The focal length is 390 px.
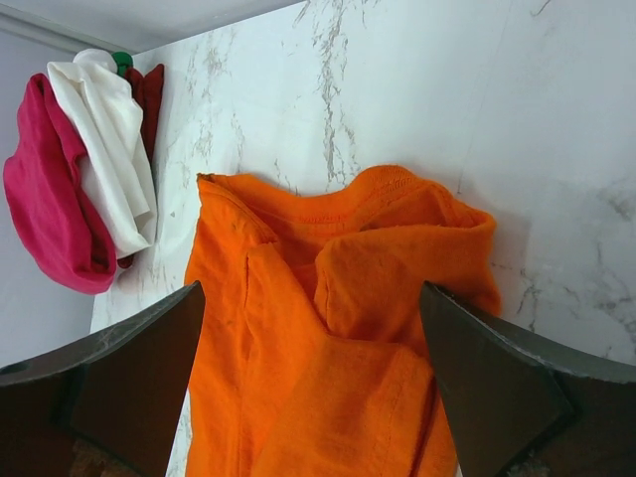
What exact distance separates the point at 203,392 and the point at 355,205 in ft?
0.534

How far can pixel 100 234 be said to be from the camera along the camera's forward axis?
0.400 m

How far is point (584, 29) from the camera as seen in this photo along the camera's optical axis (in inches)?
4.65

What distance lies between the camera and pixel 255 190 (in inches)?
9.35

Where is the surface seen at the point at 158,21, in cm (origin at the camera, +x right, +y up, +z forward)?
(-15.5, 21.5, 37.8)

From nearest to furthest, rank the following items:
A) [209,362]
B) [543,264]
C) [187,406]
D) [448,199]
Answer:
[543,264] < [448,199] < [209,362] < [187,406]

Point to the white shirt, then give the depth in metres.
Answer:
(104, 139), 0.389 metres

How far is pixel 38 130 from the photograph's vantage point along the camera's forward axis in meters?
0.392

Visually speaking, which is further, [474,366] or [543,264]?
[543,264]

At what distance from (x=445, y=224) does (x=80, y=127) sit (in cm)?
38.4

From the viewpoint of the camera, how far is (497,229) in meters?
0.135

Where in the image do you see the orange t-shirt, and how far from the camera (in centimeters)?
[327, 277], 16.0 centimeters

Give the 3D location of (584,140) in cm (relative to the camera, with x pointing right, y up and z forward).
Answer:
(8.1, 3.0, 11.6)

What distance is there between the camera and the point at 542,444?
0.071m

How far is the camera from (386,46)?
7.09 inches

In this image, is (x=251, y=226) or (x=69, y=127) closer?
(x=251, y=226)

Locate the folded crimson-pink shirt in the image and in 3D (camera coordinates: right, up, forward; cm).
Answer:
[45, 199], at (-28.7, 4.3, 40.8)

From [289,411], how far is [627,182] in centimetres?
14.8

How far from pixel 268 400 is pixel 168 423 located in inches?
4.05

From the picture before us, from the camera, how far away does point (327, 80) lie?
0.695 ft
